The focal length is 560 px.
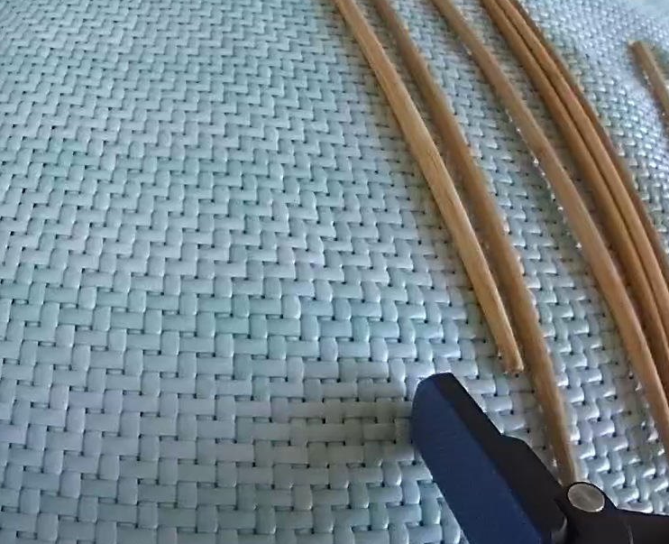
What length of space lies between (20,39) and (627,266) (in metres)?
0.212

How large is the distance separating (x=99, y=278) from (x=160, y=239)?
1.8 cm

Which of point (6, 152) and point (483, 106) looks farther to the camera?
point (483, 106)

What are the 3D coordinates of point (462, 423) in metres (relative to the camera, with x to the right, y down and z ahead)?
(0.024, 0.027, 0.099)

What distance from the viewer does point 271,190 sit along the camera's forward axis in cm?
14.6

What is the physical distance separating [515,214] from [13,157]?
14.6 centimetres

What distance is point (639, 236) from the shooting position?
16.1 centimetres

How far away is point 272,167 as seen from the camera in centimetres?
15.0

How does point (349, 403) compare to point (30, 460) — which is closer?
point (30, 460)

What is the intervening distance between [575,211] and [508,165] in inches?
1.04

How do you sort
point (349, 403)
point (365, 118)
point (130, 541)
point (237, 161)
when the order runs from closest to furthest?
point (130, 541), point (349, 403), point (237, 161), point (365, 118)

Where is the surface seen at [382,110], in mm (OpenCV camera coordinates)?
(17, -50, 172)

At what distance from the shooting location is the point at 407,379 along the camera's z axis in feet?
0.411

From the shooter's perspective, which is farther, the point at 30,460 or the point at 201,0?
the point at 201,0

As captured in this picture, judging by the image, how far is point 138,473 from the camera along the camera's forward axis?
100 millimetres

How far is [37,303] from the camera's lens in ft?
0.368

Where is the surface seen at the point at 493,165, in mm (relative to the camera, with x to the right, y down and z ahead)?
(52, -32, 171)

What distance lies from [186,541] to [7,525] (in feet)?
0.115

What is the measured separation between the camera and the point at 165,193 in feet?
0.449

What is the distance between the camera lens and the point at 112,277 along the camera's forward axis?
4.76 inches

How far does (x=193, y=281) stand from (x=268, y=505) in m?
0.054

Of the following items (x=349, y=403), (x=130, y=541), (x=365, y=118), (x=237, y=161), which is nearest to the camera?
(x=130, y=541)

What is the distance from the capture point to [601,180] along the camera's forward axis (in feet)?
0.562
